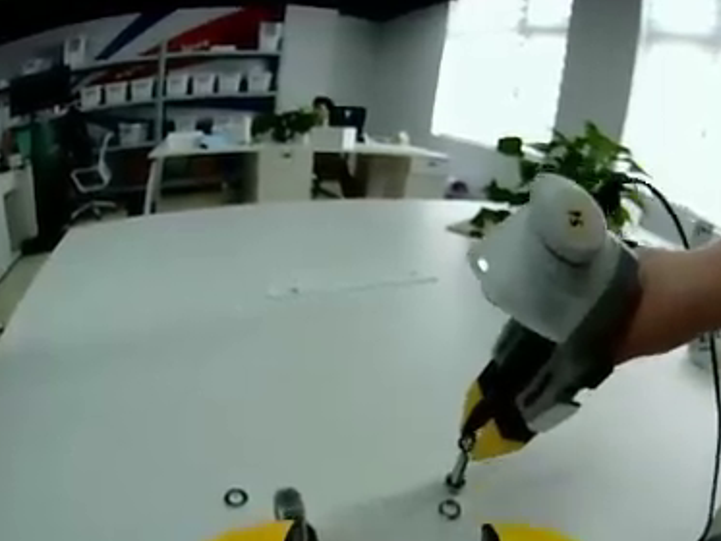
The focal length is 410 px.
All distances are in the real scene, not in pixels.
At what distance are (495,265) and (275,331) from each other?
0.37 metres

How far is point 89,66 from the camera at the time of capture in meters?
4.07

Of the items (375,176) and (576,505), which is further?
(375,176)

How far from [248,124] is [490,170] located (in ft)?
7.24

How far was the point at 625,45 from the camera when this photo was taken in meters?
2.13

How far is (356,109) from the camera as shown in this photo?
12.353 ft

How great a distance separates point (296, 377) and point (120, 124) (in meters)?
5.40

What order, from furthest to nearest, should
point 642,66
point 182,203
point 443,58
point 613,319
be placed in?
point 443,58 → point 182,203 → point 642,66 → point 613,319

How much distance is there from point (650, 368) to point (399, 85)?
17.112ft

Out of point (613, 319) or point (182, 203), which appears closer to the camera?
point (613, 319)

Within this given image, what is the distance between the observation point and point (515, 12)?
3.17 metres

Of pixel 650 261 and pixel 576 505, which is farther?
pixel 576 505

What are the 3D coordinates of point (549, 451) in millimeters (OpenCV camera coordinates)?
(188, 173, 345)

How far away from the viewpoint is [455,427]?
373mm

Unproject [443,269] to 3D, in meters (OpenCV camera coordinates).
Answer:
(0.156, -0.004, 0.764)

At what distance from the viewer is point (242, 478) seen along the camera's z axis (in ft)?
0.98

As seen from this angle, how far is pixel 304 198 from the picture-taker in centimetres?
307.1

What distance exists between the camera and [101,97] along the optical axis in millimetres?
4193

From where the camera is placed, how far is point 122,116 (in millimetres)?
4385

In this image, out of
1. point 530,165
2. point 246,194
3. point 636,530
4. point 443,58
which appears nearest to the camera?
point 636,530

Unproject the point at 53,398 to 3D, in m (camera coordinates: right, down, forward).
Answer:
(-0.351, 0.124, 0.350)

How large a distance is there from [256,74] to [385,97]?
1761 millimetres

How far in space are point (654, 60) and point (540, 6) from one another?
1.35 m
